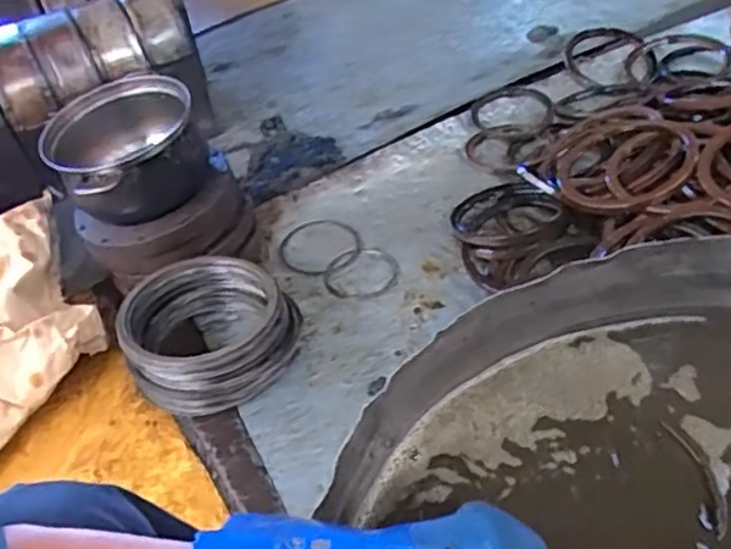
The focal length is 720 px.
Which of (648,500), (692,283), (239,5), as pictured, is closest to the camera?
(648,500)

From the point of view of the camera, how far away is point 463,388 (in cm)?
59.3

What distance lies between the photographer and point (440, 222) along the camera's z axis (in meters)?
1.183

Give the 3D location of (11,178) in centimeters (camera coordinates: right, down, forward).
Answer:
(-67.9, -18.4, 139.0)

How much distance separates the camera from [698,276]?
1.938 ft

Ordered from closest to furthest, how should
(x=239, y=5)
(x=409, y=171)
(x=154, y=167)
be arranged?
1. (x=154, y=167)
2. (x=409, y=171)
3. (x=239, y=5)

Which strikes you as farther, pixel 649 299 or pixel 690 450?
pixel 649 299

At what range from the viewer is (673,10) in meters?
1.804

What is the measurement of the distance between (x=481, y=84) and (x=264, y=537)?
131.9cm

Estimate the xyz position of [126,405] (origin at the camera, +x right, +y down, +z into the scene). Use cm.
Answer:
(-33.5, 18.3, 101.2)

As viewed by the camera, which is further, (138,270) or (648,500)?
(138,270)

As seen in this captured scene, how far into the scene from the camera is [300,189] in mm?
1256

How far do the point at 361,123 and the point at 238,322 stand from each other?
0.606 meters

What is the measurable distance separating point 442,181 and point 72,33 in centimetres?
75.7

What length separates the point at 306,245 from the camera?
1.188 metres

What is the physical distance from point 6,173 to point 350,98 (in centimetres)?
71.5

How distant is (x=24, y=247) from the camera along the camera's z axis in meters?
1.075

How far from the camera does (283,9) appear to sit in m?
2.006

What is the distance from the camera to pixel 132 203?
1.035 m

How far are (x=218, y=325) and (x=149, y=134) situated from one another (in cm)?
34.4

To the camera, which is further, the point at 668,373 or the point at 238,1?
the point at 238,1

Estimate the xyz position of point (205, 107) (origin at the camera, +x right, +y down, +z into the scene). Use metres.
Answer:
(-0.346, -0.359, 1.565)

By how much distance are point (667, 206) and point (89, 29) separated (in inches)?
42.61
